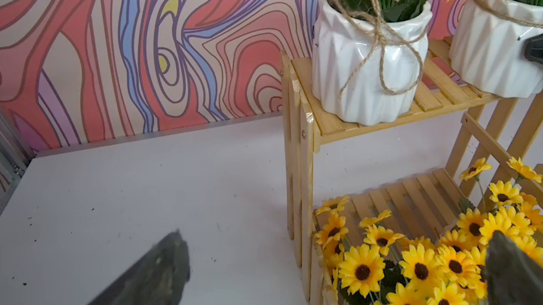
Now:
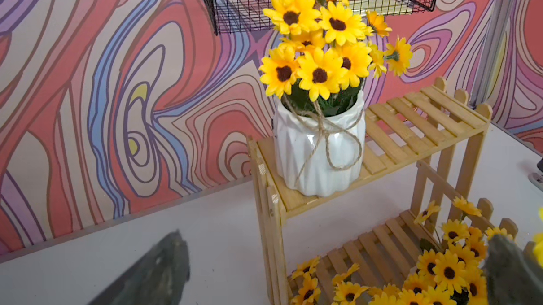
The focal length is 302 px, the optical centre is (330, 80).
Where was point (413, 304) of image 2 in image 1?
[453, 263]
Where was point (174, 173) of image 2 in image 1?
[203, 98]
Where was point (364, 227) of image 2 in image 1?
[394, 177]
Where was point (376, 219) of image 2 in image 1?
[408, 171]
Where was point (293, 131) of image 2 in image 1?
[340, 37]
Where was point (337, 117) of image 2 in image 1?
[399, 24]
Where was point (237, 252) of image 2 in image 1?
[259, 182]
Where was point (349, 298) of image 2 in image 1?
[381, 243]
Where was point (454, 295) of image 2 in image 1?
hidden
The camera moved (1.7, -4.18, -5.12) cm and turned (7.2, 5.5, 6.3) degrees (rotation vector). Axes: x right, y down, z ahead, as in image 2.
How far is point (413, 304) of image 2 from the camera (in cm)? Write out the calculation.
Same point in image 1: (453, 263)
Lens distortion: small, but non-square pixels can throw off triangulation
Estimated depth ≈ 30.7 cm
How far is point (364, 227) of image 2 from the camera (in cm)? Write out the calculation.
Same point in image 1: (394, 177)
Lens distortion: small, but non-square pixels can throw off triangulation
Estimated depth ≈ 57.8 cm
